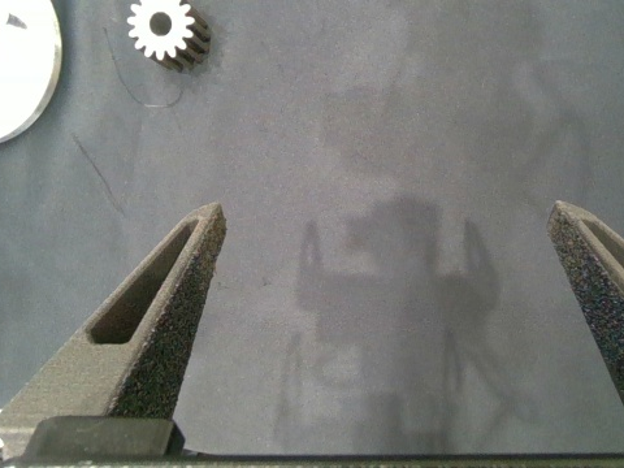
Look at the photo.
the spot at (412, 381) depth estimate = 28 cm
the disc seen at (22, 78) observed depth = 30 cm
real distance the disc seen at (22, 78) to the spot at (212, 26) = 13 cm
